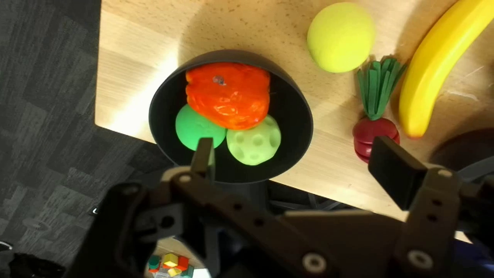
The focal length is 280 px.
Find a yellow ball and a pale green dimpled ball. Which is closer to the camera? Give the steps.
Yellow ball: at (341, 36), depth ≈ 23.3 cm
Pale green dimpled ball: at (254, 141), depth ≈ 30.0 cm
Comparison: 23.3 < 30.0
Closer to the camera: yellow ball
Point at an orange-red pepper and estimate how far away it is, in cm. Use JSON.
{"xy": [229, 94], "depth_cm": 25.8}
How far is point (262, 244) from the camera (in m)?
0.074
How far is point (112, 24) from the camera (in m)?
0.290
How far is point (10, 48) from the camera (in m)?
1.276
